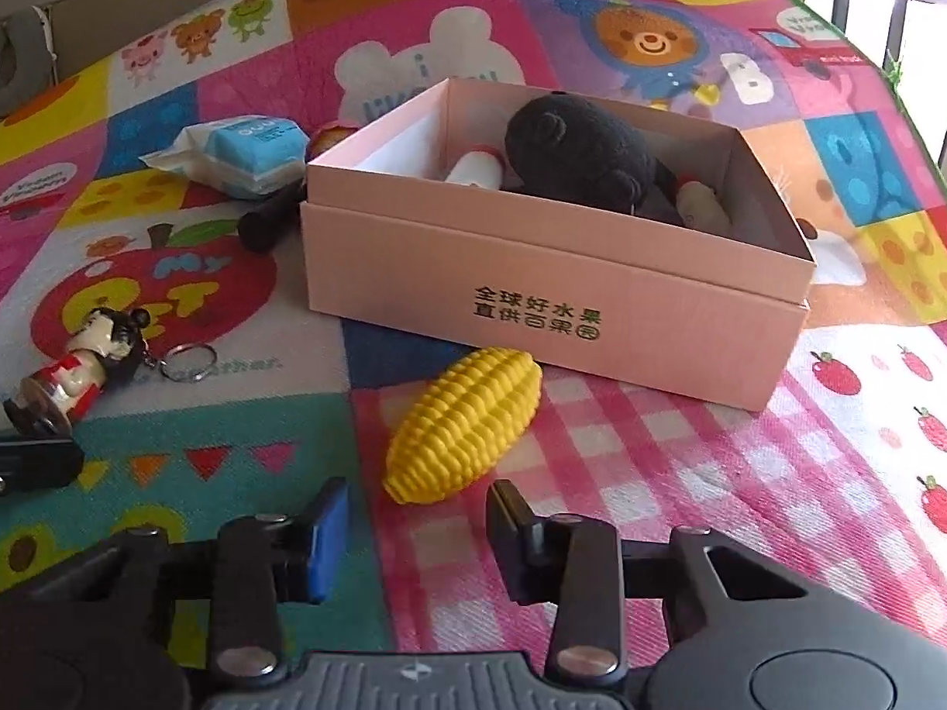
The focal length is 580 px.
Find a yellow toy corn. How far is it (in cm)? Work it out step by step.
Location: (466, 425)
Edge pixels: (422, 392), (498, 461)
Size in pixels = √((498 − 422)² + (461 − 392)²) = 103 px
Real size ≈ 3.0 cm
Depth = focal length × real size ÷ size in pixels = 580 × 3.0 ÷ 103 = 16.9 cm
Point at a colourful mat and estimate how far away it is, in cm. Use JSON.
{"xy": [873, 491], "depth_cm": 16.6}
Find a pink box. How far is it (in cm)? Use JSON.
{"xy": [554, 274], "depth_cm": 19.9}
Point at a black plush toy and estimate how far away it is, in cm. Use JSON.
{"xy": [577, 153], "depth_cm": 28.2}
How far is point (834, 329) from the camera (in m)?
0.253
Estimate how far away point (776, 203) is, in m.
0.216
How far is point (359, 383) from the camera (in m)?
0.216
